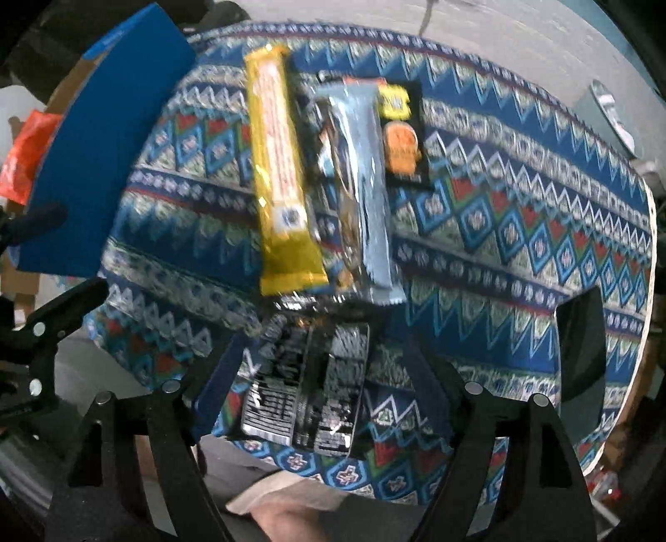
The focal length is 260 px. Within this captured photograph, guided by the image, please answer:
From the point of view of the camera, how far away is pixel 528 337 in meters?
0.153

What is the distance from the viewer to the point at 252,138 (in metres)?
0.159

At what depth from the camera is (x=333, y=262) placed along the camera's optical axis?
18.0cm

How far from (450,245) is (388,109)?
0.110 metres

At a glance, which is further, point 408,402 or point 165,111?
point 165,111

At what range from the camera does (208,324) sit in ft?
0.585

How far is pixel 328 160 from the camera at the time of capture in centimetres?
16.9

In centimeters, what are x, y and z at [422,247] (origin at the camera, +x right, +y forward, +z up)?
(7.2, 17.5, 1.6)

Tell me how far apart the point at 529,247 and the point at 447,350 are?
111mm

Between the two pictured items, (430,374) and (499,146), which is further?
(499,146)

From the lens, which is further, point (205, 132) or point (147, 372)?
point (205, 132)

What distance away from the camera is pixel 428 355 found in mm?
87

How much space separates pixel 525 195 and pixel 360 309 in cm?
17.2

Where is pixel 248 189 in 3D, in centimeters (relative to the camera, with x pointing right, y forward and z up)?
(-5.8, 18.9, 6.3)

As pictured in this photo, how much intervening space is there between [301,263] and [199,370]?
0.098 m

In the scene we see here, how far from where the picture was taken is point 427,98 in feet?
0.569

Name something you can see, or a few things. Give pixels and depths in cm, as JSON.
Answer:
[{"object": "black packet", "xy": [308, 388], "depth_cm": 13.4}, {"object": "silver-blue packet", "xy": [362, 196], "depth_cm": 14.4}, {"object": "long gold bar", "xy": [281, 175], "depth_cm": 15.5}]

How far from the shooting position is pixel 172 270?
185 millimetres
